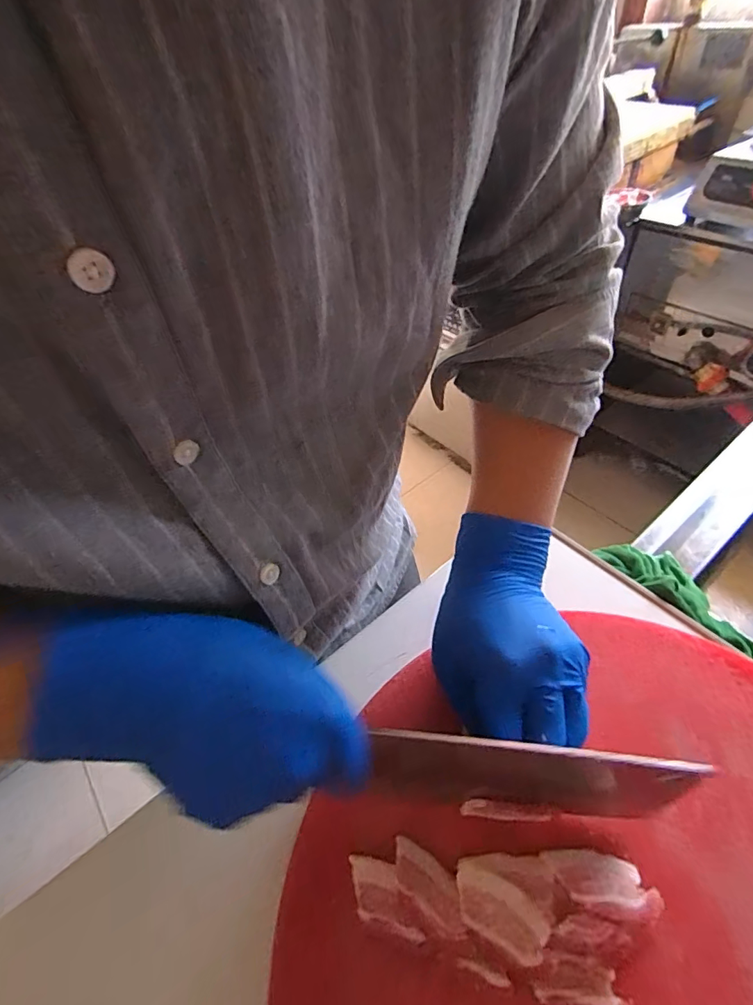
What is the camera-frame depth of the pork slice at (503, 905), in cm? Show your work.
Edges: (457, 865), (542, 961)
Real size across the view ≈ 7.2 cm
Size in the image = √((542 - 457)² + (961 - 865)²) = 128 px
Focal length ≈ 460 px
Depth = focal length · real size / size in the image = 460 · 7.2 / 128 = 25.9 cm
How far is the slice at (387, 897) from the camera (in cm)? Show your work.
Edges: (350, 856), (422, 944)
Real size across the view ≈ 6.6 cm
Size in the image = √((422 - 350)² + (944 - 856)²) = 114 px
Depth = focal length · real size / size in the image = 460 · 6.6 / 114 = 26.6 cm
